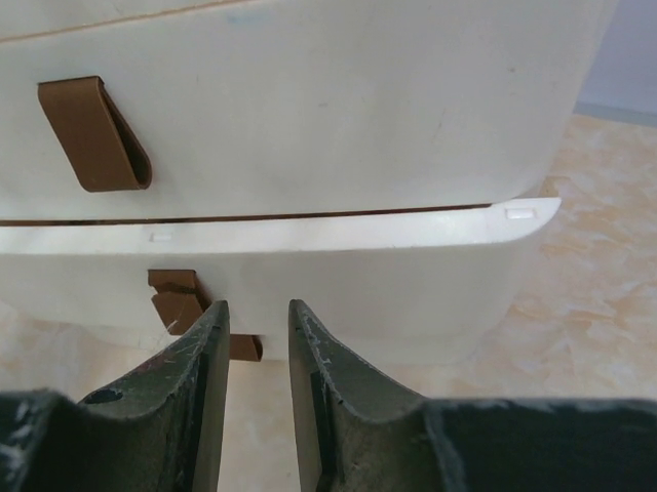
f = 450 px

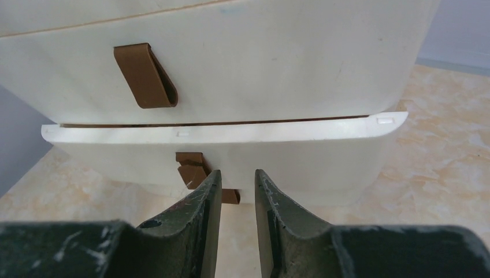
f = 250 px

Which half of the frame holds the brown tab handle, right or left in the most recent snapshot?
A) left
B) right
A
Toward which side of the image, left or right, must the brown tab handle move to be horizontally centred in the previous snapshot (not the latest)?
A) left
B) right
B
